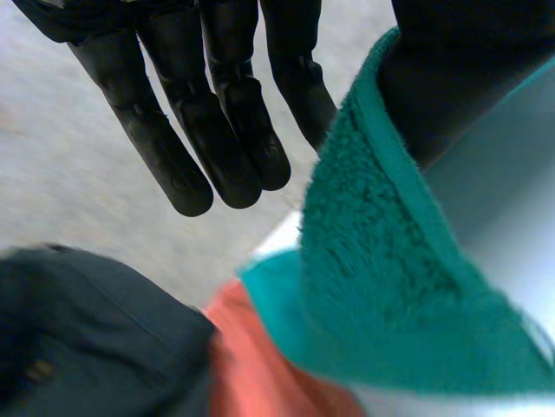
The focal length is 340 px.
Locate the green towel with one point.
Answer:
(381, 287)

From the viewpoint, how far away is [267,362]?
0.915ft

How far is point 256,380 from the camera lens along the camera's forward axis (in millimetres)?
267
